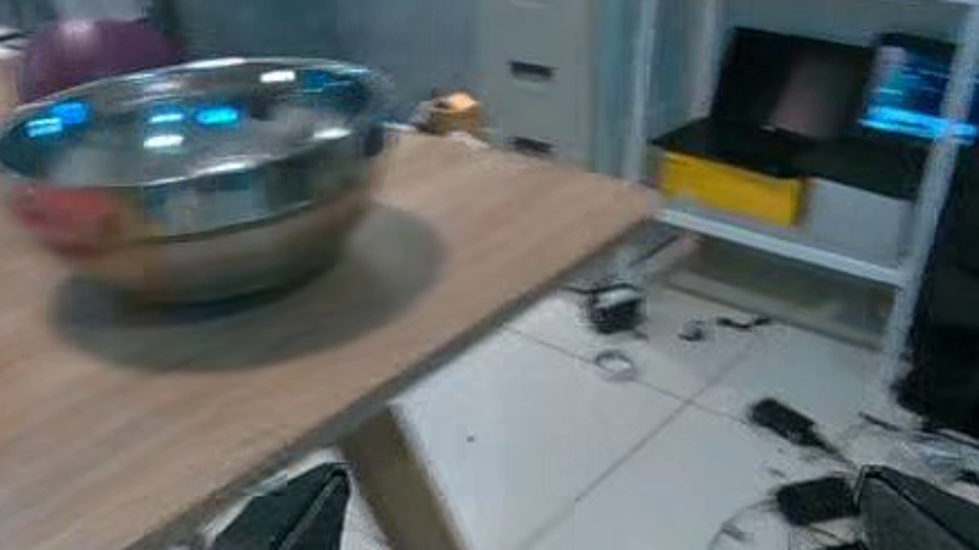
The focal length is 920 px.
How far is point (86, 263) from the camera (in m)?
0.382
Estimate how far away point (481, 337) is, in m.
0.391
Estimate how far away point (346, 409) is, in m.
0.347
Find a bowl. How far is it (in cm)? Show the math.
Position in the image: (216, 176)
Endpoints: (12, 212), (382, 151)
Apparent size = √((382 - 12)² + (212 - 151)²) = 375 px
True size ≈ 15.0 cm
Depth = focal length × true size / apparent size = 920 × 15.0 / 375 = 36.8 cm
